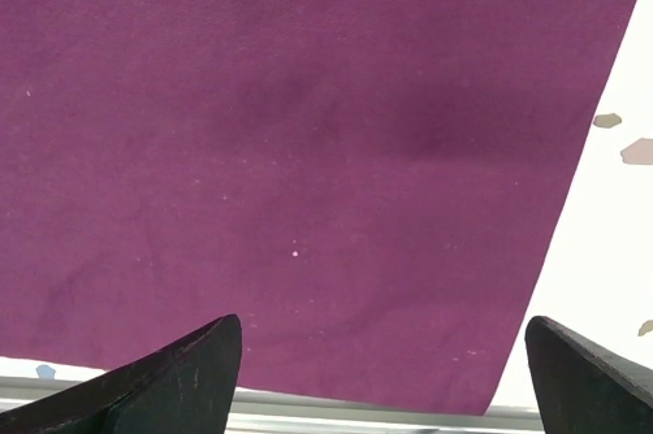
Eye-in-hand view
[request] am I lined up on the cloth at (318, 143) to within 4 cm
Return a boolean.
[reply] true
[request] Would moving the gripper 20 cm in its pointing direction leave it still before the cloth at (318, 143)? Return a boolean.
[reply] false
